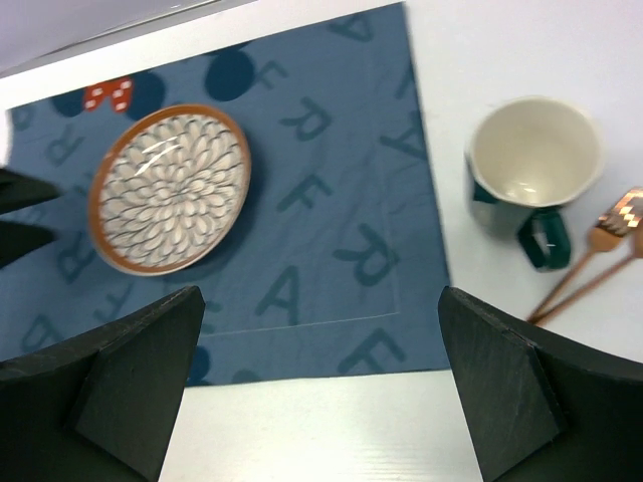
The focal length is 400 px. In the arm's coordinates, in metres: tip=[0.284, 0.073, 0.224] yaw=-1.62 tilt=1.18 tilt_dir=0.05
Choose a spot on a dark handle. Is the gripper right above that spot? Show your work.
Dark handle: pixel (553, 256)
Where the gripper would land: (386, 337)
Offset right in the image ≈ 0.120 m
Offset up in the image ≈ 0.042 m
Image right, in the arm's axes = (cos(yaw), sin(yaw)) = (cos(-1.62), sin(-1.62)) = (-0.049, -0.999)
Image up, in the arm's axes = (-sin(yaw), cos(yaw)) = (0.999, -0.049)
Move = offset right · image right + offset up · image up = 0.120 · (-0.049, -0.999) + 0.042 · (0.999, -0.049) = (0.036, -0.122) m
Goal = tip + move = (0.284, 0.073) + (0.036, -0.122) = (0.320, -0.049) m
Length of the move = √(0.036² + (-0.122)²) = 0.127 m
Lined up (within 0.02 m)? 0.127 ≥ 0.02, so no
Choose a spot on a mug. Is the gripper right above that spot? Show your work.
Mug: pixel (534, 151)
Where the gripper would land: (386, 337)
Offset right in the image ≈ 0.122 m
Offset up in the image ≈ 0.120 m
Image right, in the arm's axes = (cos(yaw), sin(yaw)) = (cos(-1.62), sin(-1.62)) = (-0.049, -0.999)
Image up, in the arm's axes = (-sin(yaw), cos(yaw)) = (0.999, -0.049)
Move = offset right · image right + offset up · image up = 0.122 · (-0.049, -0.999) + 0.120 · (0.999, -0.049) = (0.114, -0.128) m
Goal = tip + move = (0.284, 0.073) + (0.114, -0.128) = (0.398, -0.055) m
Length of the move = √(0.114² + (-0.128)²) = 0.171 m
Lined up (within 0.02 m)? 0.171 ≥ 0.02, so no
